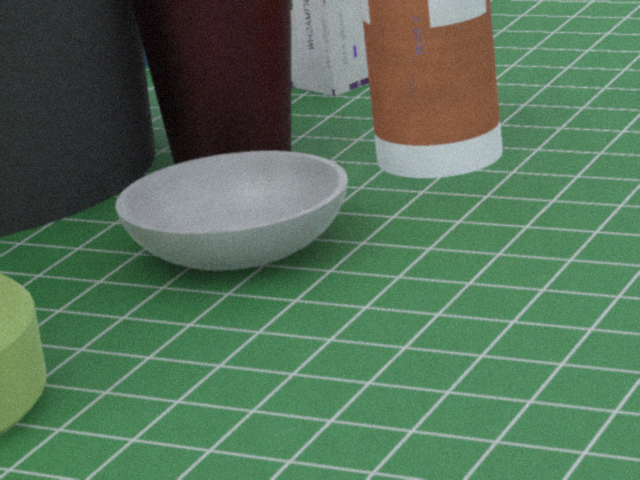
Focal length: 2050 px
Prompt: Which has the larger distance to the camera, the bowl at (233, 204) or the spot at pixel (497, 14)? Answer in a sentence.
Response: In terms of distance to the camera, between the bowl at (233, 204) and the spot at pixel (497, 14) the larger belongs to the spot at pixel (497, 14).

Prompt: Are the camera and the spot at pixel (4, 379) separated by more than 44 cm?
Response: Yes.

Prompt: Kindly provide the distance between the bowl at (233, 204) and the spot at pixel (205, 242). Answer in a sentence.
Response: From the bowl at (233, 204) to the spot at pixel (205, 242) it is 8.1 cm.

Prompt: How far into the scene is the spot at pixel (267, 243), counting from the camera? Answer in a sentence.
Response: The scene depth at the spot at pixel (267, 243) is 79.9 cm.

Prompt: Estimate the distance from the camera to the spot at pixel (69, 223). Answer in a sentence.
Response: Relative to the camera, the spot at pixel (69, 223) sits at a depth of 89.9 cm.

